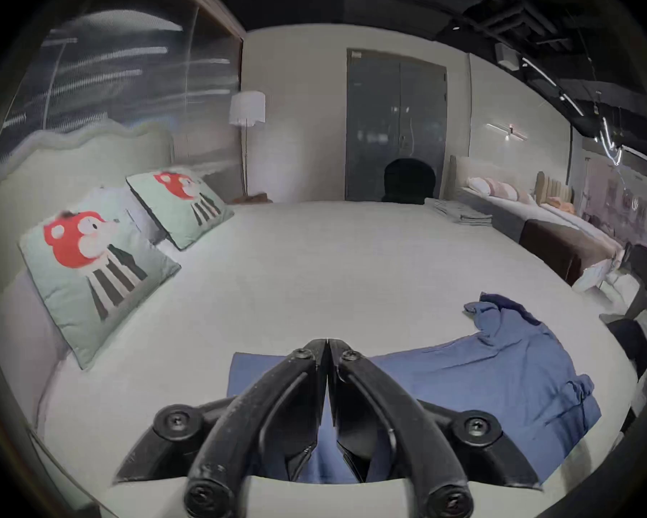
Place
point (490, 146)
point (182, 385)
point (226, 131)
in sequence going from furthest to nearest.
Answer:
point (490, 146) → point (226, 131) → point (182, 385)

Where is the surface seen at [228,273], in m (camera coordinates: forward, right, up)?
(0.517, -0.257, -0.038)

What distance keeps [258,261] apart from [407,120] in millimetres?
2766

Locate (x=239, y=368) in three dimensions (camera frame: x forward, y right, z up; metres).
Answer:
(0.279, -0.135, -0.173)

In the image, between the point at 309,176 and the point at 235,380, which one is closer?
the point at 235,380

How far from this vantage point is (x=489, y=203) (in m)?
1.75

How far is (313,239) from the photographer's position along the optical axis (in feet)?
2.30

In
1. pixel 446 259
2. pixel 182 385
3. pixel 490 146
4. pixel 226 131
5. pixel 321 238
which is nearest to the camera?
pixel 182 385

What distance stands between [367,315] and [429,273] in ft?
0.80

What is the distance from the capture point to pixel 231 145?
6.622 feet

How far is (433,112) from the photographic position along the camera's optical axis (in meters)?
2.06

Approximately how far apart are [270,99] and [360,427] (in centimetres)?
294.4

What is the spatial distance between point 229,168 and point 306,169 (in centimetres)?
97.6

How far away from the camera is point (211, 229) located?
2.638ft

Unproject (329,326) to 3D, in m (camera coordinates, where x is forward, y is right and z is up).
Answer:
(0.362, 0.011, -0.124)

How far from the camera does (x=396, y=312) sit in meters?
0.39

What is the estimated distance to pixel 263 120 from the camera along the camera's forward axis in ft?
5.50

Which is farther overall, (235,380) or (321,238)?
(321,238)

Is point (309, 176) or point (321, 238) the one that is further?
point (309, 176)

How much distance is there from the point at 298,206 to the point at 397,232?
0.56m

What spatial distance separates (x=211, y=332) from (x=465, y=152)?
351.0 centimetres

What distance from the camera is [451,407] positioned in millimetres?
203

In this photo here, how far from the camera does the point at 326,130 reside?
2.25 m
